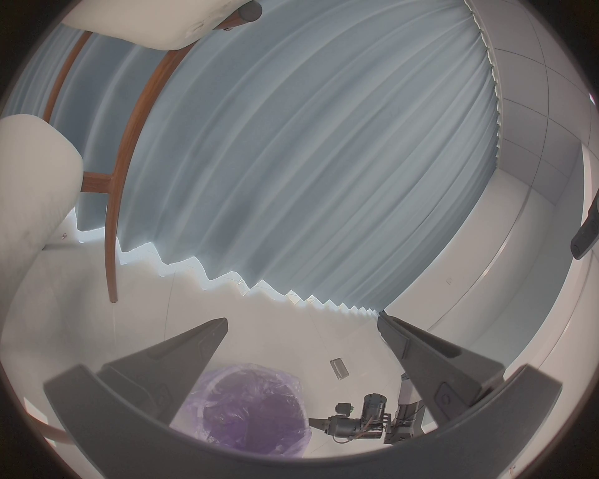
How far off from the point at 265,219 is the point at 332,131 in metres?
0.406

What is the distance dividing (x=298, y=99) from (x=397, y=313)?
2.412m

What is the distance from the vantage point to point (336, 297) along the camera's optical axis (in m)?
1.222

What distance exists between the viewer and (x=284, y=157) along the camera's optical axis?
50.5 cm

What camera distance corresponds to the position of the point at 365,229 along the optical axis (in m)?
0.878

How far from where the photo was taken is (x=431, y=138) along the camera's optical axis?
2.080 ft

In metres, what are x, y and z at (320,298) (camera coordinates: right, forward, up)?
(0.157, 1.144, -0.431)

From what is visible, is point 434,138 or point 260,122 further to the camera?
point 434,138

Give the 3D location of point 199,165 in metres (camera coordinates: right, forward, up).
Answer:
(-0.307, 0.420, 0.228)

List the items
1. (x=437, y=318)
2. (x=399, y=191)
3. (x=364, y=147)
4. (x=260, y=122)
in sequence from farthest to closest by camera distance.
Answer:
1. (x=437, y=318)
2. (x=399, y=191)
3. (x=364, y=147)
4. (x=260, y=122)

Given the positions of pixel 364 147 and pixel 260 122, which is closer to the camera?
pixel 260 122

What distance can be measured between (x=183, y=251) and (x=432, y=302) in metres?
2.464

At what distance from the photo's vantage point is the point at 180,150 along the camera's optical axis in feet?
1.255

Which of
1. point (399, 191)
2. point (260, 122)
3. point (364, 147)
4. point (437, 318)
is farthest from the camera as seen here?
point (437, 318)

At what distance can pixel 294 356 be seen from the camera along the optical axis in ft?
2.109

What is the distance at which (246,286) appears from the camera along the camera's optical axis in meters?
0.816

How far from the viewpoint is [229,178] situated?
0.498 m

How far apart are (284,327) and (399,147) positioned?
41.35 inches

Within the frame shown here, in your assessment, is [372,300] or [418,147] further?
[372,300]

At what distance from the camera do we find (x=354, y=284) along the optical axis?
3.895ft

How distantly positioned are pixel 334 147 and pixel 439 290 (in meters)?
2.133

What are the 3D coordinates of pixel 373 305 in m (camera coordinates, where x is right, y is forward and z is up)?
(0.844, 1.669, -0.750)

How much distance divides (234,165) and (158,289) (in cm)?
51.3
